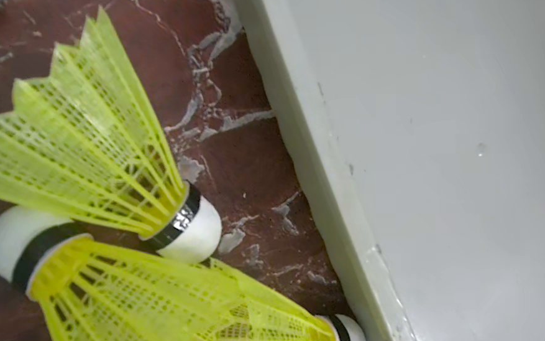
Q1. quick q: the point at 291,85 farther from cam than the point at 288,268?
A1. no

Q2. What's the depth of the point at 43,40 in this frame (millimeters)? Reply in plain English.
A2. The point at 43,40 appears at a camera distance of 170 millimeters.

Q3. Between the point at 50,268 and the point at 462,305, which is nearer the lens? Reply in plain English.
A3. Looking at the point at 462,305 and the point at 50,268, what sits nearer the lens is the point at 50,268.

Q4. What's the straight distance from the point at 288,268 over to the point at 218,140 (millimeters)? Reply in plain English.
A4. Measured in 3D, the distance from the point at 288,268 to the point at 218,140 is 60 millimeters.

